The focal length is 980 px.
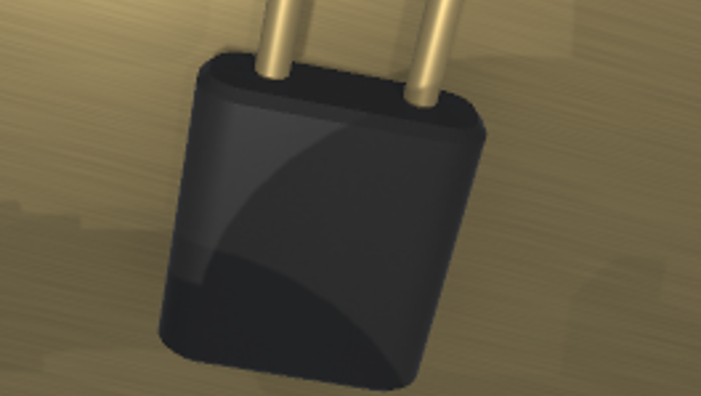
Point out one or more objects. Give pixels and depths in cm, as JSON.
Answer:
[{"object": "charger", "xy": [319, 200], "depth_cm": 12.1}]

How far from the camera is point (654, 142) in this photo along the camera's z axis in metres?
0.136

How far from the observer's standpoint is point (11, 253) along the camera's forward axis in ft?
0.467

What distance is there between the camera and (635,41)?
0.129 m

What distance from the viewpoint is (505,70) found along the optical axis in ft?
0.428
